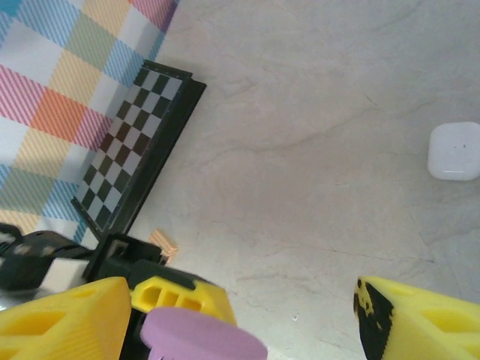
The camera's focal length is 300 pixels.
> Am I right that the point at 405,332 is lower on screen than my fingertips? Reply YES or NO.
YES.
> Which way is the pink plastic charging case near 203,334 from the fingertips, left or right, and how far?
About 0.016 m left.
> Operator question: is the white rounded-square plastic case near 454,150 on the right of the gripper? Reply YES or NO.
YES.
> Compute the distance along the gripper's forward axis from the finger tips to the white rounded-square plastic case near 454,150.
The white rounded-square plastic case near 454,150: 0.204 m.
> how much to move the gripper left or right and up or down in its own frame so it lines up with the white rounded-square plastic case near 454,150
You'd move 0.211 m right and 0.027 m down.
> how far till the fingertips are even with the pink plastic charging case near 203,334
0.016 m along the approach axis.
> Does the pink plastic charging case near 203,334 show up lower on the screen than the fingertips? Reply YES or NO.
YES.
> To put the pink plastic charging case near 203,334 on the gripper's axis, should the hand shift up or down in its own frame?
Move down.
